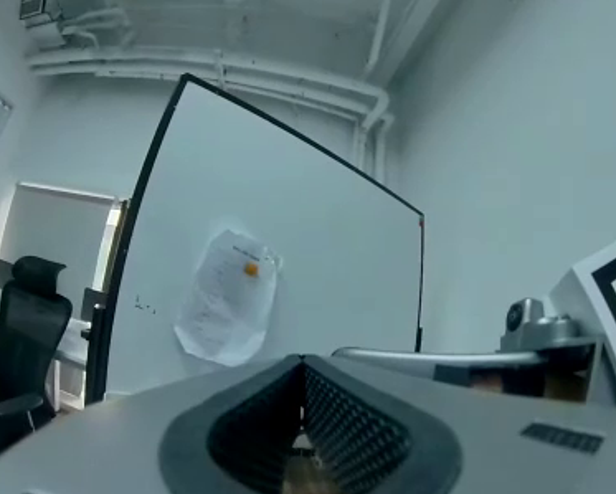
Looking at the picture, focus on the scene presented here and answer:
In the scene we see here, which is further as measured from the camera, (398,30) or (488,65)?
(398,30)

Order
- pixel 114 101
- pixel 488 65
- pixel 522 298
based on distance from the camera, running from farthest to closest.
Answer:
pixel 114 101, pixel 488 65, pixel 522 298

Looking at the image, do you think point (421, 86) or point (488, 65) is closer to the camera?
point (488, 65)

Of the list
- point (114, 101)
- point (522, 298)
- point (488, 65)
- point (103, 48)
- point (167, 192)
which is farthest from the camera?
point (114, 101)

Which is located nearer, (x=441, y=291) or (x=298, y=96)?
(x=441, y=291)

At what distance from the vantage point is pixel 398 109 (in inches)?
85.41

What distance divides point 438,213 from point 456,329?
73.0 cm

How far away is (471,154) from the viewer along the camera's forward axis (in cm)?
127.9

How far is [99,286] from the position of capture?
1.612 metres

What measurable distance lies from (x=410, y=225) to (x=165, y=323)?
1.022 metres

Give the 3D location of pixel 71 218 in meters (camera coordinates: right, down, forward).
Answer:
(-1.978, -0.211, 1.587)

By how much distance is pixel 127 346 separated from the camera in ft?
1.308

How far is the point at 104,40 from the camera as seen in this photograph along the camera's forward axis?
1.379 metres

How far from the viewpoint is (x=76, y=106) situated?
1.595 m

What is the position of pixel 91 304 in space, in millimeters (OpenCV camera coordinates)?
(-1523, 433, 1401)

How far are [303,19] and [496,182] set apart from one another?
2084mm

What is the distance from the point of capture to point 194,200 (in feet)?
1.659

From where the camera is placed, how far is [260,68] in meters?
1.545

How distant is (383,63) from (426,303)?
2.049 meters

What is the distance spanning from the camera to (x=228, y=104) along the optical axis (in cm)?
56.6

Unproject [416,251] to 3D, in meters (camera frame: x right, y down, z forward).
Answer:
(0.510, 0.026, 1.119)

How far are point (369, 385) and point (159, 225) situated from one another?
502mm

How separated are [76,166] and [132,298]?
2.195 m
